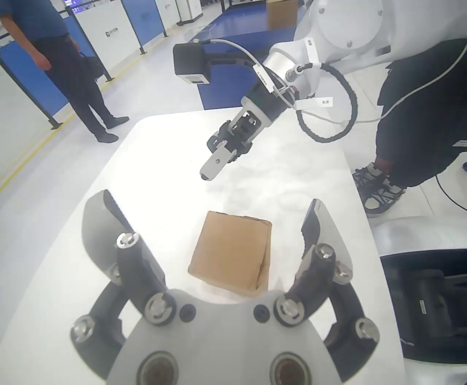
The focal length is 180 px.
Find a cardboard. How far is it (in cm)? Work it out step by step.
Pixel: (231, 258)
Opposite edges: (196, 244), (269, 261)
Size in the image = √((269 - 196)² + (261 - 244)²) = 75 px
True size ≈ 8.5 cm
Depth = focal length × true size / size in the image = 180 × 8.5 / 75 = 20.4 cm
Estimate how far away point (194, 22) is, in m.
4.66
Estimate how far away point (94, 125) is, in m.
1.68
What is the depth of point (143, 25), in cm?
359.5
